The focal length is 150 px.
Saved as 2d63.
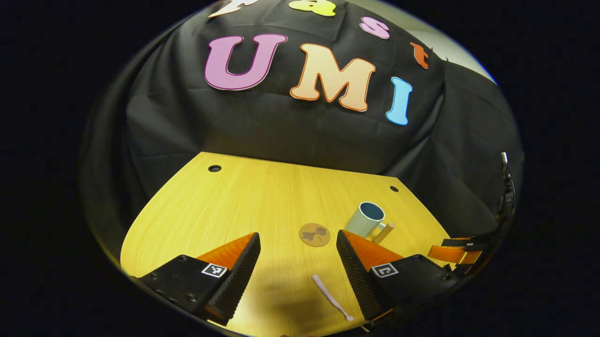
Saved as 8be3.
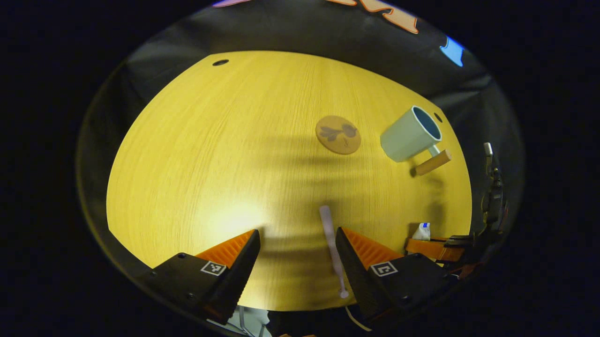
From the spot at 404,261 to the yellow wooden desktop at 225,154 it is 9.4 inches.
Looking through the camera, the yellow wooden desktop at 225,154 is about 7.6 inches away.
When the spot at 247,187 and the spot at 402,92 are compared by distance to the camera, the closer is the spot at 247,187.
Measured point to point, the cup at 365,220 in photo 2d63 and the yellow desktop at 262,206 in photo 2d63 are 11.2 inches apart.
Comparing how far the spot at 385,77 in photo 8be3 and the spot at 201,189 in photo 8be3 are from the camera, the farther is the spot at 385,77 in photo 8be3.
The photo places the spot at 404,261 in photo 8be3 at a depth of 2.5 inches.
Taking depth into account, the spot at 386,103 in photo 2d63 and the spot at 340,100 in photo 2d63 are 9.1 inches apart.
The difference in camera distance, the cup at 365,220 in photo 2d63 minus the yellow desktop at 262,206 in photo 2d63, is -4.5 inches.
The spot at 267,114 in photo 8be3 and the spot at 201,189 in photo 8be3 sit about 6.6 inches from each other.
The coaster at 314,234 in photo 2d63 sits 14.0 inches from the camera.
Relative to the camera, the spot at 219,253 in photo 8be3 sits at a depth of 3.3 inches.
